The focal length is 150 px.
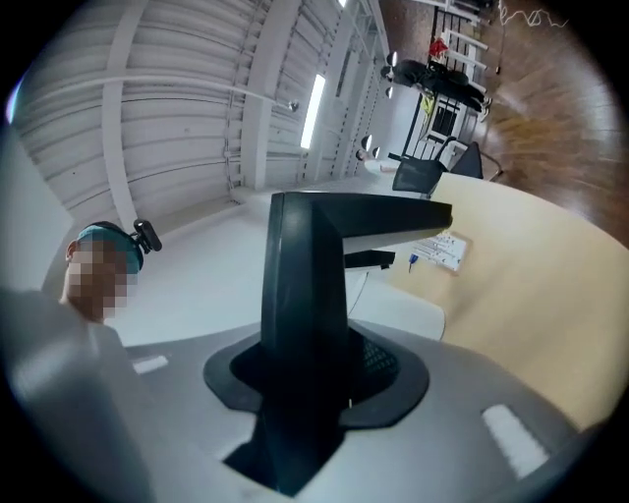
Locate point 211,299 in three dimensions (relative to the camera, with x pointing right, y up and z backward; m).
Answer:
(-0.725, -0.361, -0.846)

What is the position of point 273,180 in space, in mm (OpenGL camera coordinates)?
(-847, 1251, -2600)

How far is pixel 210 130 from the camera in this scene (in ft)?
3.972

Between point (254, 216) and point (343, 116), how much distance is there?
433.4cm

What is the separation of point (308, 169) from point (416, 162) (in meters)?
2.668

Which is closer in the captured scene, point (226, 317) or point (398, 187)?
point (226, 317)

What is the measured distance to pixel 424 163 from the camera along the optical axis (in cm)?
118.6

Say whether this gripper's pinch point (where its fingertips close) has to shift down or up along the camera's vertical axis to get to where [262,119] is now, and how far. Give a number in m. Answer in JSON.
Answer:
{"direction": "up", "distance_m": 1.593}

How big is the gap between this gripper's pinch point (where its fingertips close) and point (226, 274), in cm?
118.3

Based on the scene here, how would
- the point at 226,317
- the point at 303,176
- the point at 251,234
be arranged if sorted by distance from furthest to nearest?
the point at 303,176, the point at 251,234, the point at 226,317

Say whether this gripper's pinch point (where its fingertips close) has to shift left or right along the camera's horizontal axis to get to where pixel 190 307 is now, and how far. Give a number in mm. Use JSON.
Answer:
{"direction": "left", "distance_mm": 835}

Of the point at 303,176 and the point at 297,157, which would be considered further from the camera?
the point at 303,176

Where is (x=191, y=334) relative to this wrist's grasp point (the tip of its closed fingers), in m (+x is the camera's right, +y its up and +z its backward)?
(-0.736, -0.464, -0.519)

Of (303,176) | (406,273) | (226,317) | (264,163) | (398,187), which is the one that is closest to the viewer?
(406,273)

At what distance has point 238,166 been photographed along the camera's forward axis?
180.6 cm

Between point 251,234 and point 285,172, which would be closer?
point 251,234

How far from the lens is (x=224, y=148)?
1.493 meters

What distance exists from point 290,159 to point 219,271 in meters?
2.606

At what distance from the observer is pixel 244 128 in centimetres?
150.8

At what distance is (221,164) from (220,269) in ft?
4.715

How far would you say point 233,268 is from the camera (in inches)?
43.24

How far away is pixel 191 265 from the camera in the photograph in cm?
99.3

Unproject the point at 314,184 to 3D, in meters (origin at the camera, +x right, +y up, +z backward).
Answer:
(-0.110, 1.550, -3.522)

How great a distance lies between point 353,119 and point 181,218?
5113 millimetres

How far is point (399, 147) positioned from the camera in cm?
478.4

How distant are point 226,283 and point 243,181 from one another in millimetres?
1632

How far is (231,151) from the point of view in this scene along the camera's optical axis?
1.600m
